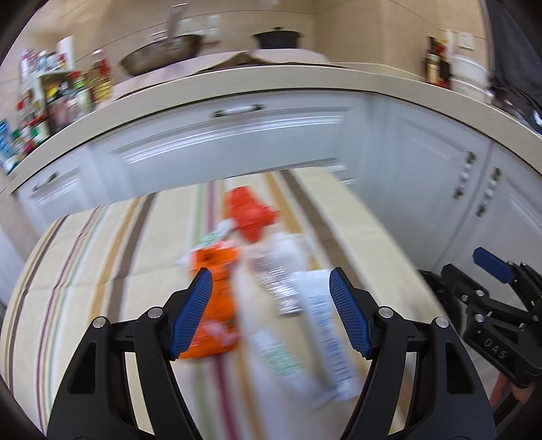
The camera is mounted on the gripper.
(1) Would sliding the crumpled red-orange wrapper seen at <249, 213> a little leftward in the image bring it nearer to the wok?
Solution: Yes
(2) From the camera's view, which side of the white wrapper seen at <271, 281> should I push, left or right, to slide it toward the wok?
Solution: Right
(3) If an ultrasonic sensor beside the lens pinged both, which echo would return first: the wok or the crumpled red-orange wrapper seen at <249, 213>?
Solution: The crumpled red-orange wrapper
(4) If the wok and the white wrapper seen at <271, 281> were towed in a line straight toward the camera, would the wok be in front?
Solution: No
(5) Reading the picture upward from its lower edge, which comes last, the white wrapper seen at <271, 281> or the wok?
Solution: The wok
